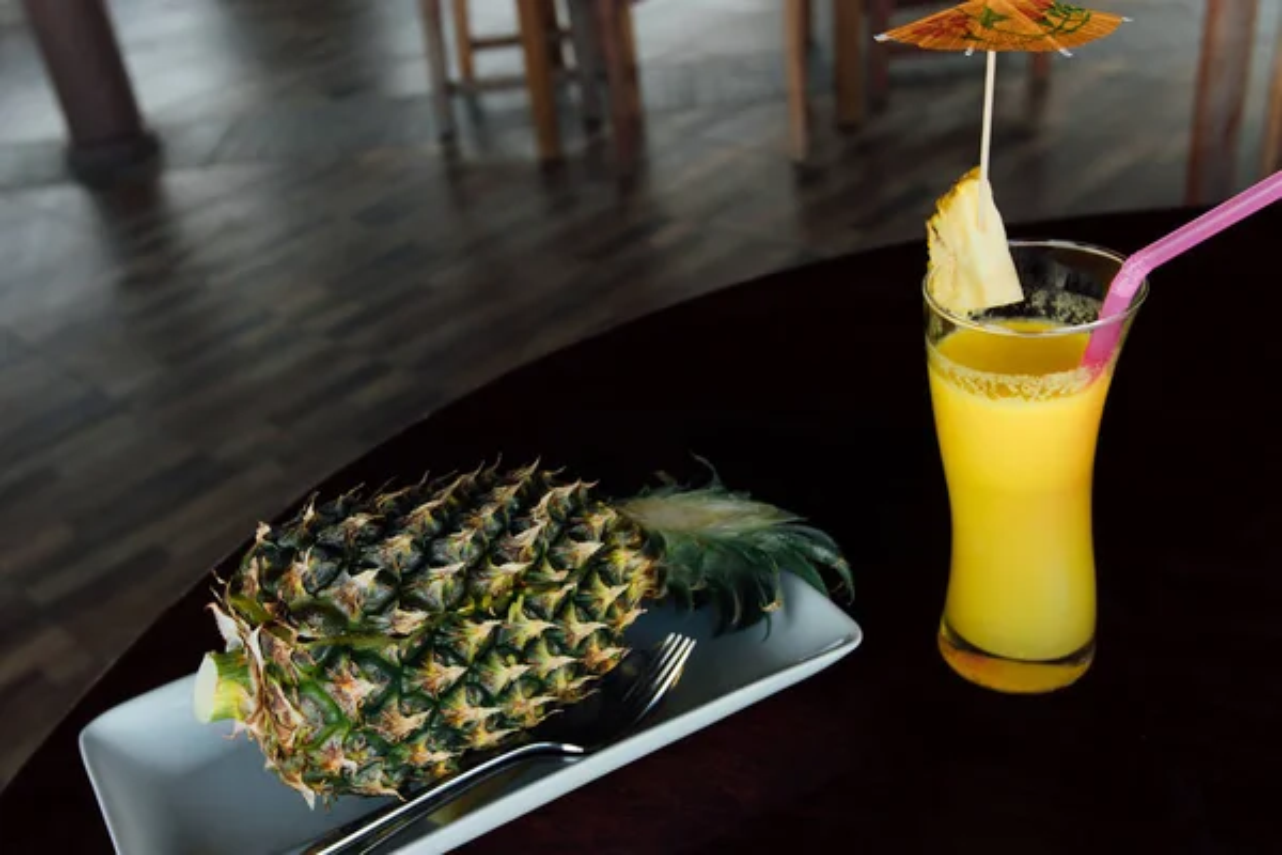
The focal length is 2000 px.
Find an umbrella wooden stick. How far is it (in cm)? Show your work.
Position in the image: (988, 120)
Edge pixels: (979, 225), (992, 52)
Apparent size = sqrt((992 - 979)**2 + (225 - 52)**2) = 173 px
Real size ~ 5.6 cm
Distance = focal length * real size / apparent size = 2000 * 5.6 / 173 = 64.7 cm
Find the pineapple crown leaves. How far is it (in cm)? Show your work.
Position in the image: (733, 550)
Edge pixels: (620, 509), (853, 591)
Apparent size = sqrt((853 - 620)**2 + (591 - 509)**2) = 247 px
Real size ~ 9.6 cm
Distance = focal length * real size / apparent size = 2000 * 9.6 / 247 = 77.7 cm
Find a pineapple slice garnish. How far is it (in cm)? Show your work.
Position in the image: (971, 251)
Edge pixels: (962, 176), (977, 311)
Apparent size = sqrt((977 - 962)**2 + (311 - 176)**2) = 136 px
Real size ~ 4.6 cm
Distance = focal length * real size / apparent size = 2000 * 4.6 / 136 = 67.6 cm
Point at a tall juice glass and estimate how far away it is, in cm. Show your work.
Position in the image: (1024, 469)
Edge pixels: (1011, 691), (1037, 242)
Apparent size = sqrt((1037 - 1011)**2 + (691 - 242)**2) = 450 px
Real size ~ 16.2 cm
Distance = focal length * real size / apparent size = 2000 * 16.2 / 450 = 72.0 cm
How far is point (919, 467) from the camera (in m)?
0.849
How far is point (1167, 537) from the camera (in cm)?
79.2
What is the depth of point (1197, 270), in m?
0.961
